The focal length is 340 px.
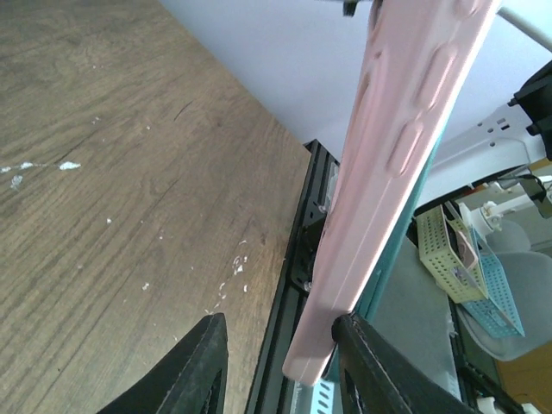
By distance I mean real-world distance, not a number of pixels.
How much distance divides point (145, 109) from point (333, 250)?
0.450 meters

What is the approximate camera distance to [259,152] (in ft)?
1.986

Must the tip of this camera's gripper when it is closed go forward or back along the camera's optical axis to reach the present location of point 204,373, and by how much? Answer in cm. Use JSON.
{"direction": "back", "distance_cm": 2.2}

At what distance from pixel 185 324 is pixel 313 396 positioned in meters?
0.195

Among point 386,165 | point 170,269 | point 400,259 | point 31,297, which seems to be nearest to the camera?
point 386,165

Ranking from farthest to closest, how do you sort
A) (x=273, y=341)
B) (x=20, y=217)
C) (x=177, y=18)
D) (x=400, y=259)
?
(x=400, y=259) → (x=177, y=18) → (x=273, y=341) → (x=20, y=217)

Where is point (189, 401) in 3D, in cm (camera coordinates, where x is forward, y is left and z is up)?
(6.3, 1.7, -3.6)

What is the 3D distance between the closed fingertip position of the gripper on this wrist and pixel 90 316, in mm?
266

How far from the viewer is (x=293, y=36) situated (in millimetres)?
663

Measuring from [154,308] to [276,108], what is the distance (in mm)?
551

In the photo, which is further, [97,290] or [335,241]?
[97,290]

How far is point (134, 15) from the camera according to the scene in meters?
0.543

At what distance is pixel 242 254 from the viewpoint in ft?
1.505

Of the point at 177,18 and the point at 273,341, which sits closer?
the point at 273,341

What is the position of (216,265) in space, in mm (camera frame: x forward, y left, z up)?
(420, 78, -69)

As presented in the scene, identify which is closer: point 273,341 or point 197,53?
point 273,341

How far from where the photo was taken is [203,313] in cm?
37.4

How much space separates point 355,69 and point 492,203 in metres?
1.013

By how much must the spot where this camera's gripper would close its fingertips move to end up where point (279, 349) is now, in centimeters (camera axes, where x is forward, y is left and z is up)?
(32.8, 0.0, -14.1)

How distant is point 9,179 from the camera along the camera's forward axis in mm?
301

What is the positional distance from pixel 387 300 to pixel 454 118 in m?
0.397

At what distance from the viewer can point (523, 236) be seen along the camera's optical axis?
4.985 ft

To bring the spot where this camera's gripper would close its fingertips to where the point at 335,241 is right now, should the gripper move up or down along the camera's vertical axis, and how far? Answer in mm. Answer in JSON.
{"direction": "up", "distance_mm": 27}

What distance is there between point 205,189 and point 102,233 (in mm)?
160

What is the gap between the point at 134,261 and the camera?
0.346 meters

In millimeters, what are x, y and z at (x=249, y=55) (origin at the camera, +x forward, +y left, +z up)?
(700, 62, 321)

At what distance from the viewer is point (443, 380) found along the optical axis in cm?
67.4
